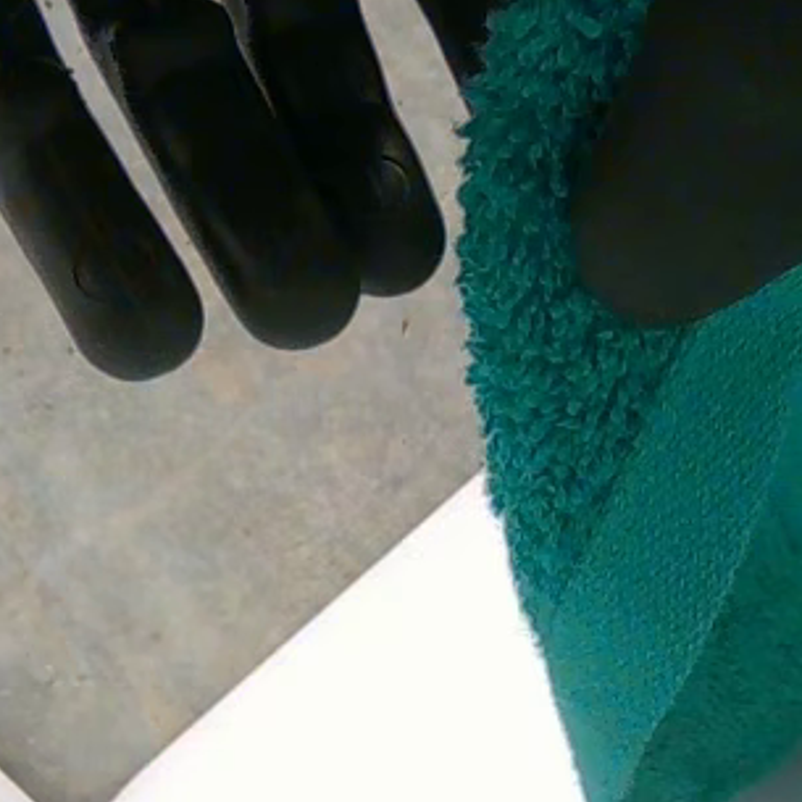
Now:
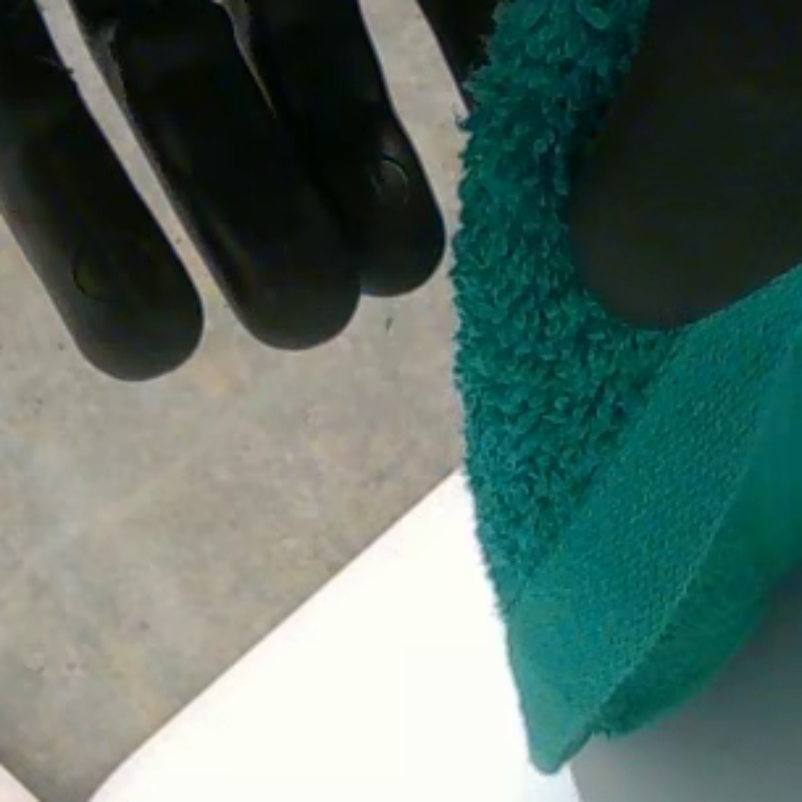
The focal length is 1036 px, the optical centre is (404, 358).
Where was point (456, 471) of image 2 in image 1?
[474, 479]
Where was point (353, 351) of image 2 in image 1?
[368, 354]
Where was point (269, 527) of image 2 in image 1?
[283, 534]
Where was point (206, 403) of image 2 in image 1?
[218, 408]
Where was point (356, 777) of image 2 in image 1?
[376, 794]
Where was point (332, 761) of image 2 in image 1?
[351, 777]
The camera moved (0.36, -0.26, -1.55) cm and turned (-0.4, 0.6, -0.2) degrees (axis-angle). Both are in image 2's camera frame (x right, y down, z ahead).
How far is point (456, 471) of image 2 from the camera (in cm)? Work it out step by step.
In image 1: (474, 479)
Lens distortion: small
Corrected for the turn = (474, 479) rotated by (0.4, -0.6, 0.2) degrees = (463, 472)
Disparity in x = 463 - 456 = 7 px, too small to triangulate
Depth: about 65.9 cm
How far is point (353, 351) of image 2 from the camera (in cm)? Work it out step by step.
In image 1: (368, 354)
Lens distortion: small
Corrected for the turn = (368, 354) rotated by (0.4, -0.6, 0.2) degrees = (357, 347)
Disparity in x = 357 - 353 = 4 px, too small to triangulate
Depth: about 64.7 cm
